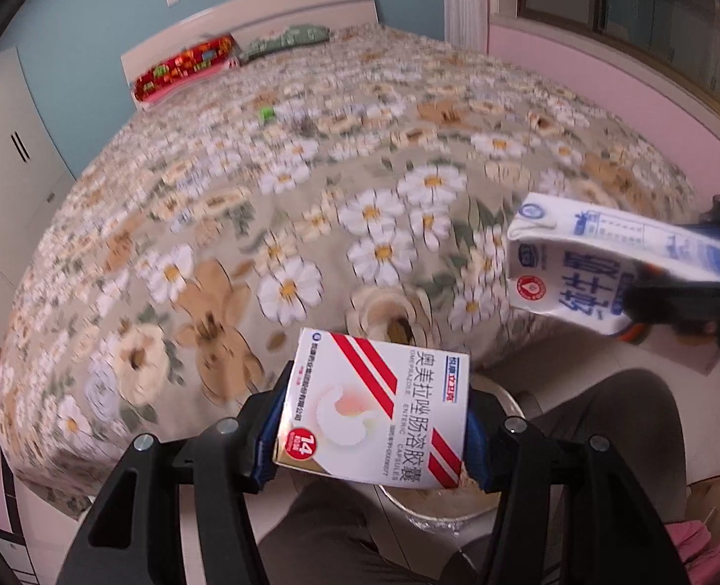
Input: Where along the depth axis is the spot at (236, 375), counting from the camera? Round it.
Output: The spot at (236, 375) sits about 0.26 m away.
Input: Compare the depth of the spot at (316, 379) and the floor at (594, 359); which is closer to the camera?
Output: The spot at (316, 379), it seems.
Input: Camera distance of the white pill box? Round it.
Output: Maybe 0.08 m.
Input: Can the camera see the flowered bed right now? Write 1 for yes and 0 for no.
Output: 1
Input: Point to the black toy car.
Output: I don't see any black toy car in this image.
